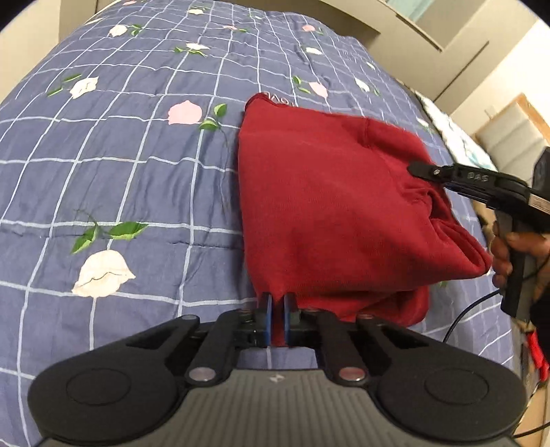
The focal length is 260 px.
(1) Could you work out the distance between the point at x=209, y=94 and the point at x=284, y=224? Report lengths in mm.
Solution: 235 millimetres
(2) So how far away from us is the point at x=292, y=366 in this picture? Report lengths in mm.
Solution: 178 millimetres
(3) The point at x=457, y=92: more than 3000 millimetres from the lens or not?
Solution: no
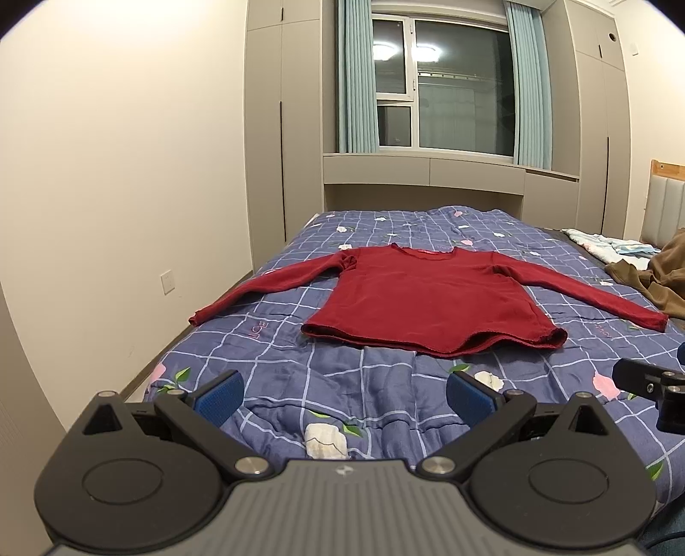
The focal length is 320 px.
(4) Could you work out the distance between the point at x=399, y=200 and the point at x=254, y=66? Report lengths in mm.
Solution: 1414 millimetres
(5) So how far away from us is the point at x=518, y=327 in this picture? Report lengths in mm.
Solution: 423 millimetres
(6) The point at x=257, y=207: more than 4000 millimetres from the lens or not?
Solution: no
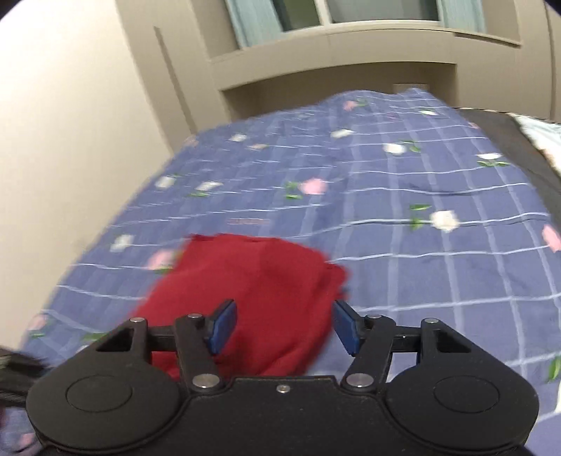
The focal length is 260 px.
(7) Could you work out the distance between the point at x=59, y=227 and the point at x=476, y=72? Report lengths in mm.
Solution: 2272 millimetres
(8) So how far away from us is the point at x=59, y=227 in this picture? Report lengths in mm.
Solution: 929 millimetres
(9) The point at x=118, y=359: more than 22 millimetres from the lens or not?
Solution: yes
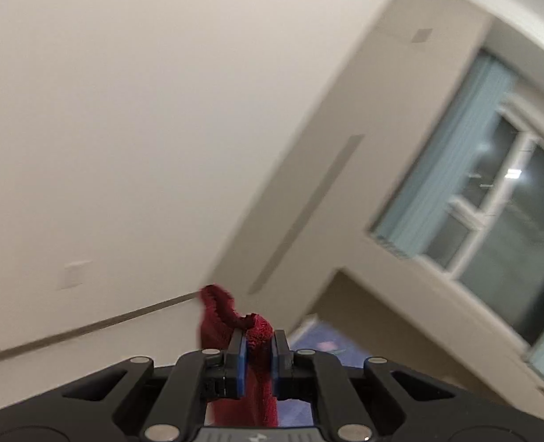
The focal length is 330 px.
(10) Could you work out the distance between the point at x=465, y=76 and the point at x=99, y=304? Report lengths in mm.
Solution: 2419 millimetres
(11) So how far away from us is the point at x=331, y=227 in this picture? Report lengths in mm.
Solution: 1567 millimetres
(12) The point at x=404, y=272: more than 610 millimetres from the lens or not?
Solution: yes
